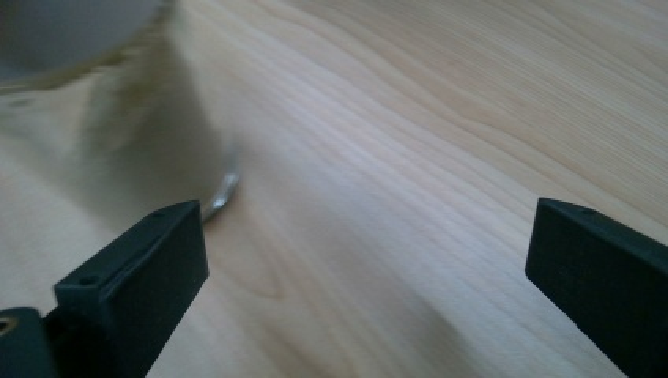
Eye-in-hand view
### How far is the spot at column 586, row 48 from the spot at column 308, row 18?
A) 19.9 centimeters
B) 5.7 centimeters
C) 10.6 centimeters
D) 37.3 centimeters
A

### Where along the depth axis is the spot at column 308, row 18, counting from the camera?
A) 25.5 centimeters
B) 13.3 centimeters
A

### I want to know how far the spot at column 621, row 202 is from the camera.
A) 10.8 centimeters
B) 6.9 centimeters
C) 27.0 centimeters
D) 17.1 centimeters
D

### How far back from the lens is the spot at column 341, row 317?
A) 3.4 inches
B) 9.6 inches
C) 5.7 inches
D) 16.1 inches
C

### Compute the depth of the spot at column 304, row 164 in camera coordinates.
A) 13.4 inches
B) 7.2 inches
B

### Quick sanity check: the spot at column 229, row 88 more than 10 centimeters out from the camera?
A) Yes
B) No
A

